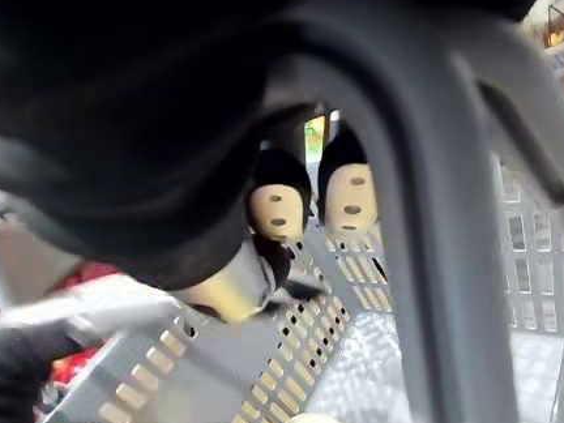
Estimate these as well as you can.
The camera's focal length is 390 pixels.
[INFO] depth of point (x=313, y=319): 39.1 cm
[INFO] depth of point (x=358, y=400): 34.9 cm
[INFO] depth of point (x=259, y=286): 10.1 cm
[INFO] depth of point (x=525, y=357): 29.7 cm
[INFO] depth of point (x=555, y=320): 29.5 cm
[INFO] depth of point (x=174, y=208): 6.5 cm
